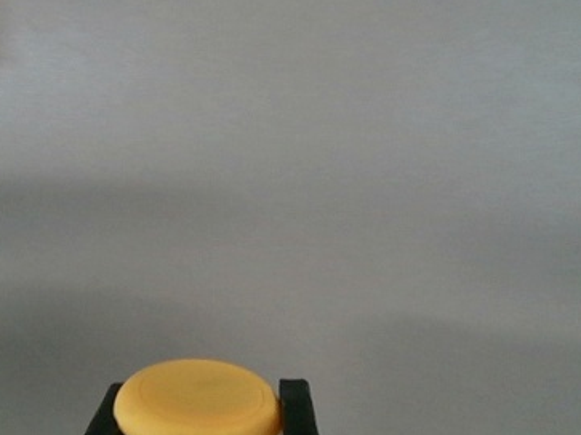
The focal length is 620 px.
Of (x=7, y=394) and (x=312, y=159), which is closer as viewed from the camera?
(x=312, y=159)

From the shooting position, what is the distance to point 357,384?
31.0 cm

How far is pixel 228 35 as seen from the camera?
293 mm

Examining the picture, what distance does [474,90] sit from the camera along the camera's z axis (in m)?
0.290

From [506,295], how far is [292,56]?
152mm

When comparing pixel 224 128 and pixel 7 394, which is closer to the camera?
pixel 224 128

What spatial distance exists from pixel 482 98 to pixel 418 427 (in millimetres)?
161

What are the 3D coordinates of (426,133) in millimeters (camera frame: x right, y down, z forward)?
(63, -40, 294)

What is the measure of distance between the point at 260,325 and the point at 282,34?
5.59 inches

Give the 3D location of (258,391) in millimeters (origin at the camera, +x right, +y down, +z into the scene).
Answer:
(-8, 44, 158)

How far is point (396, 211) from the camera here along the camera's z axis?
29.9 cm

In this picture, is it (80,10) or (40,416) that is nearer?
(80,10)

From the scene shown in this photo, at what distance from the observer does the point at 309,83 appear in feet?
0.963

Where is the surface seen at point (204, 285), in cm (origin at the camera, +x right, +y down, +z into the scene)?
(-4.3, 3.4, 30.9)

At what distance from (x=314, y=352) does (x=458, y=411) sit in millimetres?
75

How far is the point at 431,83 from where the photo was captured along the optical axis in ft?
0.953

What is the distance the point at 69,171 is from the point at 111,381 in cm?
11.0

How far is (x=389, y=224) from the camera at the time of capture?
300 mm

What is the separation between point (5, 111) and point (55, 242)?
0.072m

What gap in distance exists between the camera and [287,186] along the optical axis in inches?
11.82

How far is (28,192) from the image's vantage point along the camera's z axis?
0.308 meters
